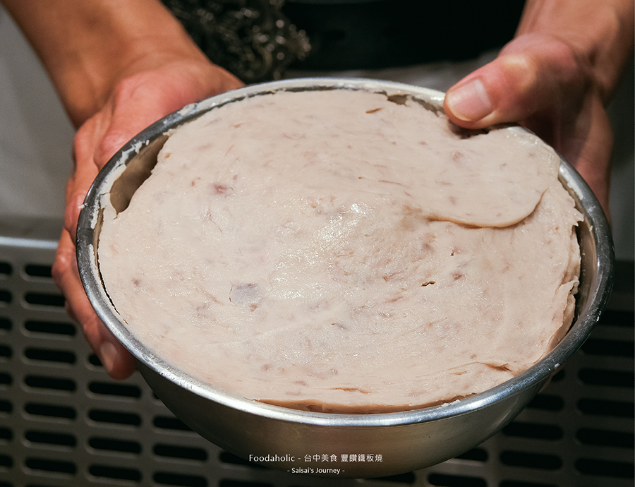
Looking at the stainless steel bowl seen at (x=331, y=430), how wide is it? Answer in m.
Close to 0.215 metres.

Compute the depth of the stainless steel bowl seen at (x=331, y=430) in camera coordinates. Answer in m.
0.360 metres, roughly.

